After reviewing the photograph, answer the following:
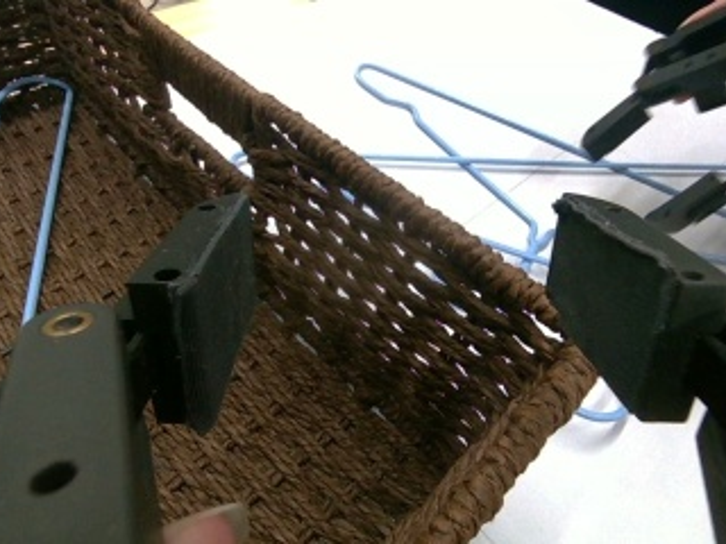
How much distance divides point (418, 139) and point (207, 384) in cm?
31.9

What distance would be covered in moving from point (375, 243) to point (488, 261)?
48 mm

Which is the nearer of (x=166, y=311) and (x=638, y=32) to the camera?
(x=166, y=311)

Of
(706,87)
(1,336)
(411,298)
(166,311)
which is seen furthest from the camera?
(706,87)

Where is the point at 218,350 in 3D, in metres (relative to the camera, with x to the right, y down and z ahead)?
(-0.026, 0.014, 0.089)

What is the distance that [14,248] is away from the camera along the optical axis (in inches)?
10.44

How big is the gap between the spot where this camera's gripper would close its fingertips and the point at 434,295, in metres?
0.058

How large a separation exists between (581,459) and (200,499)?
170mm

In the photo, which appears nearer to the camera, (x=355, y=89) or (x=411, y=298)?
(x=411, y=298)

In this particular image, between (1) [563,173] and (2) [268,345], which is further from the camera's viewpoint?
(1) [563,173]

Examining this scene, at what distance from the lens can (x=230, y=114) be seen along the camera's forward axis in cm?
20.4

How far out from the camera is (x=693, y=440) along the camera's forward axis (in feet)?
0.783

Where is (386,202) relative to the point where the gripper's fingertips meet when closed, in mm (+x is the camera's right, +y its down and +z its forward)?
(1, -18, 50)

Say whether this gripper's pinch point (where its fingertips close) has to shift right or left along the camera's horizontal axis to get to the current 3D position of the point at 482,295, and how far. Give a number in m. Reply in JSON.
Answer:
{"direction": "right", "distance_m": 0.029}

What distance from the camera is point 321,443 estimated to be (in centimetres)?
21.5

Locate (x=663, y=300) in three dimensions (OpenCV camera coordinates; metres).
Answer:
(0.048, 0.005, 0.077)

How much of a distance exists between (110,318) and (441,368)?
123 millimetres

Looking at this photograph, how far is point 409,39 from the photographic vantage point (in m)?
0.468

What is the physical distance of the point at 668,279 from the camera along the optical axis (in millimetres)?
76

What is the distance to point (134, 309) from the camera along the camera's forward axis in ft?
0.250

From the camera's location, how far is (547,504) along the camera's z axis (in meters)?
0.213

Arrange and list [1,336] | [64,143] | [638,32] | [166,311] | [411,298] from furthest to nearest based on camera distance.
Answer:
[638,32] → [64,143] → [1,336] → [411,298] → [166,311]

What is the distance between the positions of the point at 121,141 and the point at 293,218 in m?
0.182

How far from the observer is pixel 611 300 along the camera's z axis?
90 mm

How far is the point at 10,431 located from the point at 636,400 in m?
0.091

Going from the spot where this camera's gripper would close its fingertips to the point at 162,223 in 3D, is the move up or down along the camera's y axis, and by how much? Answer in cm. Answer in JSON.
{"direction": "up", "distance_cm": 2.4}

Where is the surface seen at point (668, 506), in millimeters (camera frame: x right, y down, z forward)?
(137, 106, 217)
